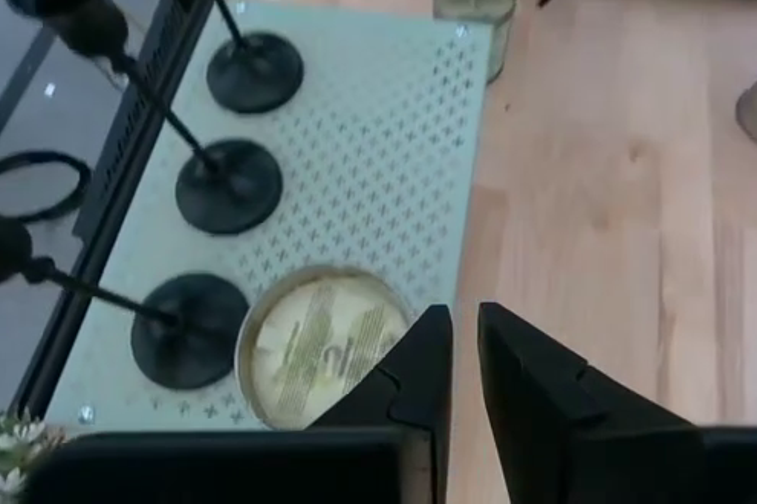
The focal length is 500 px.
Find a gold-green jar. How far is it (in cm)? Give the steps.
Location: (321, 344)
Endpoints: (248, 402), (373, 277)
Apparent size = sqrt((373 - 248)^2 + (402 - 277)^2) = 177 px
Real size ≈ 7.4 cm
Depth = focal length * real size / apparent size = 500 * 7.4 / 177 = 20.9 cm
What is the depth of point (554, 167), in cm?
48.2
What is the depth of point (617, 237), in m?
0.46
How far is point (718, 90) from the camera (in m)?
0.51
